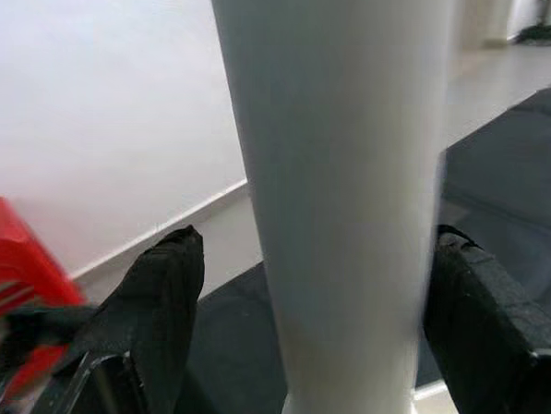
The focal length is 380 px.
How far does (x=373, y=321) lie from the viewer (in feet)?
0.24

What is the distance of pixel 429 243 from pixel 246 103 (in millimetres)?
43

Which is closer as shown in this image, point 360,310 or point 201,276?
point 360,310

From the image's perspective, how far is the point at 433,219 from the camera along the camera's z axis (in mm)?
73

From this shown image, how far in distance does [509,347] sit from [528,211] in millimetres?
315

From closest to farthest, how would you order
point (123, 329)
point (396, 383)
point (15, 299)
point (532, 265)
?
point (123, 329), point (396, 383), point (532, 265), point (15, 299)

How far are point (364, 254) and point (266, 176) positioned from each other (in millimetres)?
22

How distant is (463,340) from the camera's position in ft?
0.24

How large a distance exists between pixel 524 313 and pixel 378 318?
0.02 meters

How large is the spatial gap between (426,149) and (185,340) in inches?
2.45

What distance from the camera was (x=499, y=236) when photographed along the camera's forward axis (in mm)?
301

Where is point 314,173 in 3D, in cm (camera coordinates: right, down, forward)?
(0.6, -0.5, 6.1)

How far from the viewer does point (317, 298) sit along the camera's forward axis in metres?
0.07

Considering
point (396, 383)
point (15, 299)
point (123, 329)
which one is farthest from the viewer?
point (15, 299)

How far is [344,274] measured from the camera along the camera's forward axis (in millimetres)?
69

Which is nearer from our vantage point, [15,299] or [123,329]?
[123,329]

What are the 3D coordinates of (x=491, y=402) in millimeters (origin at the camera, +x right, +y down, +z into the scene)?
(37, 33, 65)

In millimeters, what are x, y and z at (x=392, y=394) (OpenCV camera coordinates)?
(27, 44, 88)

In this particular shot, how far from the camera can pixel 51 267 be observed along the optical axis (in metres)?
0.88

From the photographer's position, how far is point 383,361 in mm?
80

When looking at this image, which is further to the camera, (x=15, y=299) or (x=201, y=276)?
(x=15, y=299)

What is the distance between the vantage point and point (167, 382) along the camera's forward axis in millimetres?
71

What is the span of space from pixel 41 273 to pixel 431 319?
976mm
